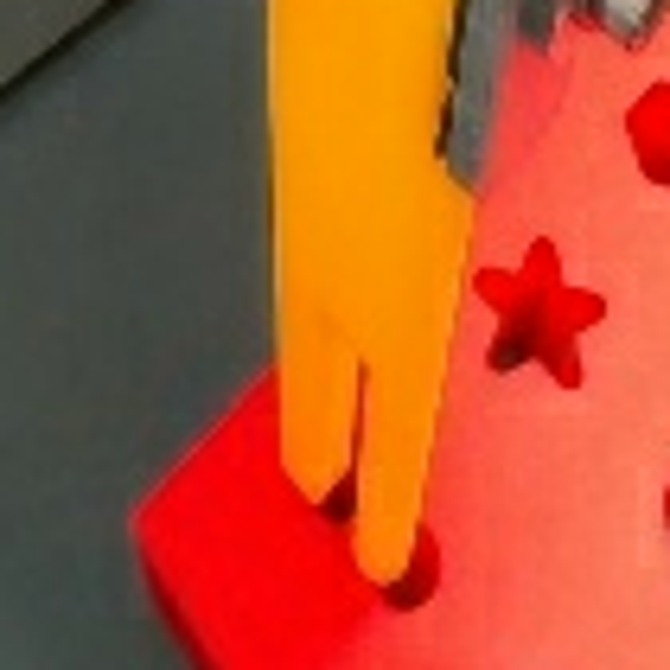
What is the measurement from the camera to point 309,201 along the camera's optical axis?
180 millimetres

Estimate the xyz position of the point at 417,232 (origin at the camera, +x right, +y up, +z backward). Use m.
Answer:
(0.013, 0.013, -0.161)

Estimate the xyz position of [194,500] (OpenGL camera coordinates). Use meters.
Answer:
(-0.037, -0.032, -0.267)

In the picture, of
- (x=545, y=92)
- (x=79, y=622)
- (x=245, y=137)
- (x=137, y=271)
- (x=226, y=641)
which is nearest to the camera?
(x=545, y=92)

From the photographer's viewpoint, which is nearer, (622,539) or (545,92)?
(545,92)

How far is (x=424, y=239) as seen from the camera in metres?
0.161

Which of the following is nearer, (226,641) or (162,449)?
(226,641)

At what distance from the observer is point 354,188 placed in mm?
168

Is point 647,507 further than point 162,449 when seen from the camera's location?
No

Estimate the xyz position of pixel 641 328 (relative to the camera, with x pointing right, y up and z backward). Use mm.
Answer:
(88, 2, -290)

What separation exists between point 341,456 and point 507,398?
60 mm

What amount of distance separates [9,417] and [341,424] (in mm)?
144

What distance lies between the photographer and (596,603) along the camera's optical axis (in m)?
0.260

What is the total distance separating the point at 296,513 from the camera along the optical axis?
0.267m

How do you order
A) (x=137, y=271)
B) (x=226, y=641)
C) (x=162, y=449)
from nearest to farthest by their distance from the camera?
(x=226, y=641)
(x=162, y=449)
(x=137, y=271)

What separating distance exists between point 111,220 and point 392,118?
0.732ft

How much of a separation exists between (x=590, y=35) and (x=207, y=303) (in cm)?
14.6

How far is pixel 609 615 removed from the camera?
25.9cm

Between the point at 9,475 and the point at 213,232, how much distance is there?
0.304 feet

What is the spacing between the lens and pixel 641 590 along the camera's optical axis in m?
0.262

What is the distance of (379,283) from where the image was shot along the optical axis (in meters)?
0.177

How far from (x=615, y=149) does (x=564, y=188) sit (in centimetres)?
2.1

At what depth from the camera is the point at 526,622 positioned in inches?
10.15
